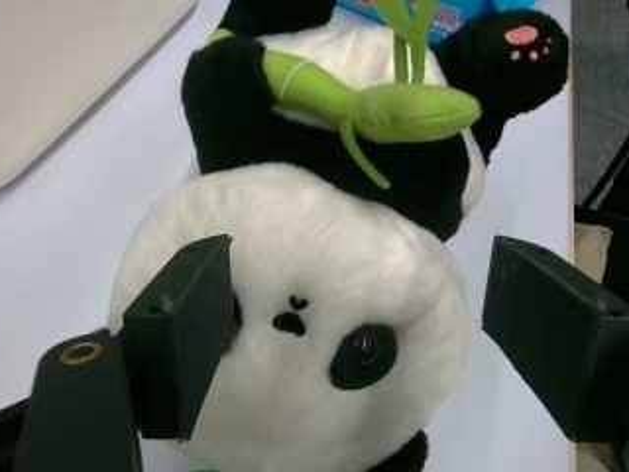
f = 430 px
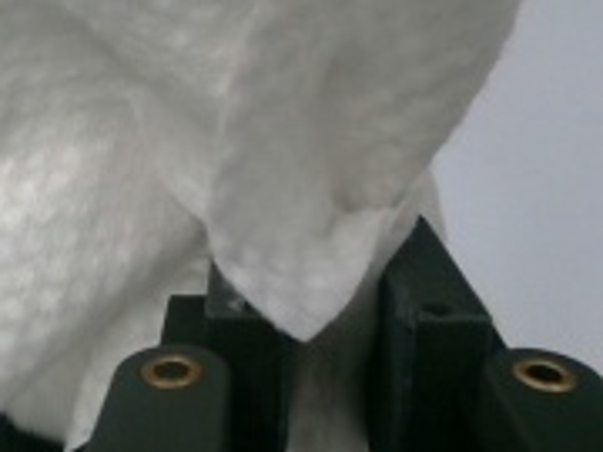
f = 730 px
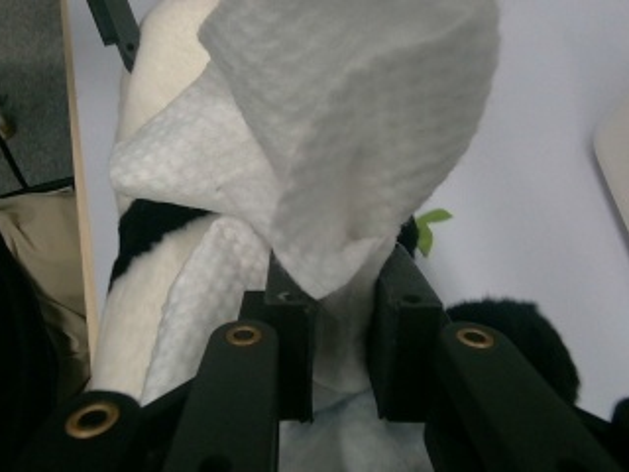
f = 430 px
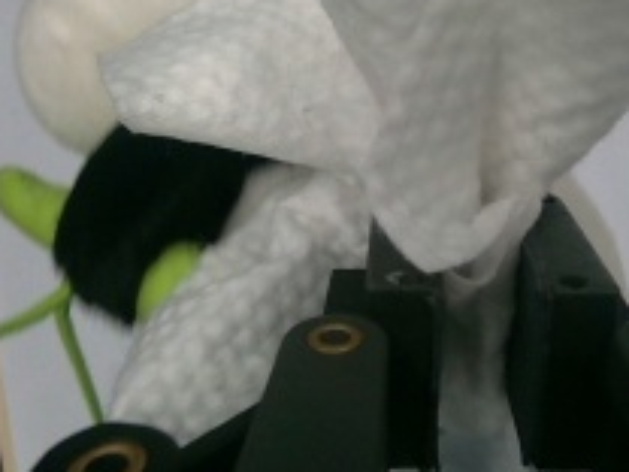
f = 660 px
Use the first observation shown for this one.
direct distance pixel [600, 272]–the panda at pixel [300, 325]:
13.7 in.
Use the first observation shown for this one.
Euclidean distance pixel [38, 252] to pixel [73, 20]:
5.5 in.
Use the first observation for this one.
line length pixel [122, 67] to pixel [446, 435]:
12.3 in.
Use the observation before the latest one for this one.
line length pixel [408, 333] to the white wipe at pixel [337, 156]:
1.3 in.
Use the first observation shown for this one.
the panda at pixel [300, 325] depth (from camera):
4.9 in.
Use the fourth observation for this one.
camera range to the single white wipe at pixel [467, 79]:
2.9 in.
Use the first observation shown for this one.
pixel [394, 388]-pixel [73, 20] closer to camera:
Pixel [394, 388].
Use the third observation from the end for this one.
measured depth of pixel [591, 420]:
2.6 in.
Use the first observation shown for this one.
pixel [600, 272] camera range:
14.3 in.
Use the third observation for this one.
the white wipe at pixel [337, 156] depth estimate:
2.9 in.
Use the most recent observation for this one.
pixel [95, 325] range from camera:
10.2 in.
